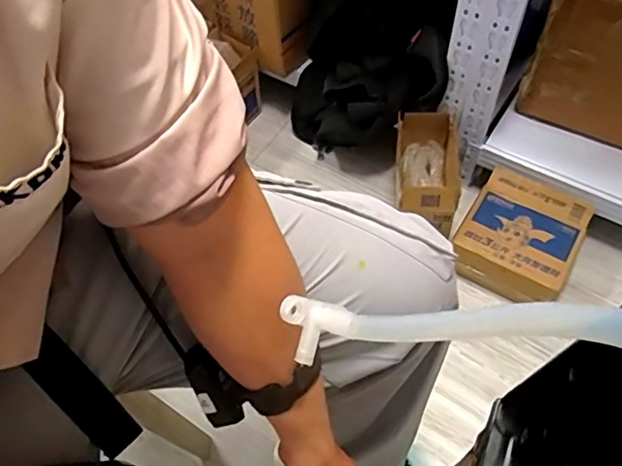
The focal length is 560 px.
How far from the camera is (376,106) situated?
42.42 inches

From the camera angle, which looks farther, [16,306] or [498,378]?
[498,378]

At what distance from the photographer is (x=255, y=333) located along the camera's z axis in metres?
0.40

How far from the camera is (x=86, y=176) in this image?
29.8cm

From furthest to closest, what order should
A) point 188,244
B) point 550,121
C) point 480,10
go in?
1. point 550,121
2. point 480,10
3. point 188,244

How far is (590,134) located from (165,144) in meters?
0.98

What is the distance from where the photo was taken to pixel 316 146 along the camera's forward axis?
1.26 metres

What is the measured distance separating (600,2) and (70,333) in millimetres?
856

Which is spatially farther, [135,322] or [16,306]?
[135,322]

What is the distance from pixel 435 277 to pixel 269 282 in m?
0.17

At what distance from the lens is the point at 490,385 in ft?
3.15

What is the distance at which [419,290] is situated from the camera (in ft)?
1.57

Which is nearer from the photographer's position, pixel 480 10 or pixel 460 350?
pixel 480 10

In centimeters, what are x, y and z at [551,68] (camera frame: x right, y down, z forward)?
(42.1, -28.9, 99.4)

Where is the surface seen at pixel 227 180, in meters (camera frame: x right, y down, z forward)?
(-0.047, -0.030, 0.319)

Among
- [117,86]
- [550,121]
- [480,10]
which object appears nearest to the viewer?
[117,86]

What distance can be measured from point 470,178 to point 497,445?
0.98 meters

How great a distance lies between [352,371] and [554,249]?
0.63m

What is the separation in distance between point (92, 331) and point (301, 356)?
0.26 m

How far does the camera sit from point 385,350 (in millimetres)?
491

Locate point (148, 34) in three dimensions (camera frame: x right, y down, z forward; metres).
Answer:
(-0.078, -0.095, 0.268)

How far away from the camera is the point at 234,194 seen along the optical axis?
0.35 metres

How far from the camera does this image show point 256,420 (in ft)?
3.08
